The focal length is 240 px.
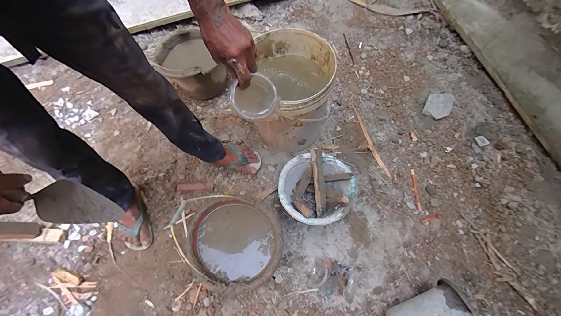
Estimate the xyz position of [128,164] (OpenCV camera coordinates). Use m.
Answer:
(-0.664, 0.029, 1.055)

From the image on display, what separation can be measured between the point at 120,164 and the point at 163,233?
1.229 ft

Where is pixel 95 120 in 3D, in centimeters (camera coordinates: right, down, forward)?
(-88.0, -17.7, 114.6)

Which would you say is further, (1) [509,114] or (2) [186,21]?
(2) [186,21]

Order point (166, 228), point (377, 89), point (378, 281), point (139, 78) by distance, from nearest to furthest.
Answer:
point (139, 78), point (378, 281), point (166, 228), point (377, 89)

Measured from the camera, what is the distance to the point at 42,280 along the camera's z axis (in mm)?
900

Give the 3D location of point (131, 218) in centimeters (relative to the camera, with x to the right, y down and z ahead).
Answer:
(-56.1, 22.7, 90.6)

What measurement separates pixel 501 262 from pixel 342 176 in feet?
2.225

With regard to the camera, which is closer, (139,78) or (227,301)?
(139,78)

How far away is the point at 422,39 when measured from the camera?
51.39 inches

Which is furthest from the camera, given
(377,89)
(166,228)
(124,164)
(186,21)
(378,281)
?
(186,21)

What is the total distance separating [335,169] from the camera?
88.1 cm

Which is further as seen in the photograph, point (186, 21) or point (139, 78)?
point (186, 21)

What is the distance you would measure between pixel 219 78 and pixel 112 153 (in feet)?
1.929

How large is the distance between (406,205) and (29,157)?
45.66 inches

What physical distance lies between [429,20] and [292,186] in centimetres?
116.6

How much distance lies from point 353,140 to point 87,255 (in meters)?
1.171

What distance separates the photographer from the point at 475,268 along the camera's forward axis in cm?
87.0

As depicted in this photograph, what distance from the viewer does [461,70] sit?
1.213 metres

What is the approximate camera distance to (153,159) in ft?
3.497

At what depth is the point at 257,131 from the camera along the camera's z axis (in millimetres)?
1098

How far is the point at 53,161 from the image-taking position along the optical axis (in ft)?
2.001

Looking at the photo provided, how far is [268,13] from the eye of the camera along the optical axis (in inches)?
53.82
